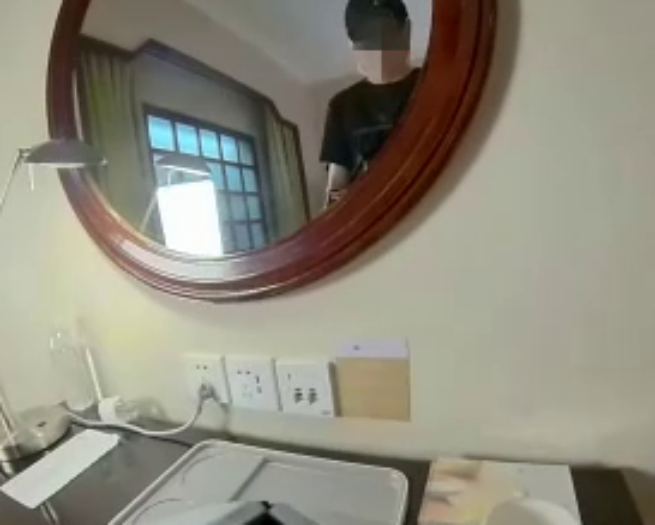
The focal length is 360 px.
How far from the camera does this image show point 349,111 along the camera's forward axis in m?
0.435

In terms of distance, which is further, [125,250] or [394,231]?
[125,250]

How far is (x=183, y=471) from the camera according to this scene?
1.408 feet

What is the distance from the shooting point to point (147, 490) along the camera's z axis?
376 mm

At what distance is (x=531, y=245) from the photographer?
40.0 centimetres

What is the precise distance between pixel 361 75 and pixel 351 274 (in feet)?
0.810

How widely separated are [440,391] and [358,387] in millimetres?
112

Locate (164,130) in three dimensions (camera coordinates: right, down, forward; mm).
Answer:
(-252, -218, 532)

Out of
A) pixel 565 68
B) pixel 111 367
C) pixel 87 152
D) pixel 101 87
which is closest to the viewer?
pixel 565 68

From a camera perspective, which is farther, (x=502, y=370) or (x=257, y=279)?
(x=257, y=279)

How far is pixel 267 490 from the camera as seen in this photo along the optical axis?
1.312 feet

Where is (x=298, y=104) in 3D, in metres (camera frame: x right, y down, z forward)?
(-0.033, -0.205, 0.456)

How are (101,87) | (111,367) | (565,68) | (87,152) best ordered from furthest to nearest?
(111,367)
(101,87)
(87,152)
(565,68)

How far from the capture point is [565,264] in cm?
38.9

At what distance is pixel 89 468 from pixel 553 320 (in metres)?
0.714

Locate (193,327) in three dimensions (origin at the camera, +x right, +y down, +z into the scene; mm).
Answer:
(-228, 108, 579)

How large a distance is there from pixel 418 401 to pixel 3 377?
54.21 inches

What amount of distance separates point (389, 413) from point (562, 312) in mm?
257

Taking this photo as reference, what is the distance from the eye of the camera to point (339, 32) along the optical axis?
427 millimetres

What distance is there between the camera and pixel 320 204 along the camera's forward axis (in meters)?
0.459

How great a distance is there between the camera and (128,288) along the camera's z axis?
2.043 feet

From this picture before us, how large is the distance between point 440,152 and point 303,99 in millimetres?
183

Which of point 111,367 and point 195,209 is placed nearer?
point 195,209
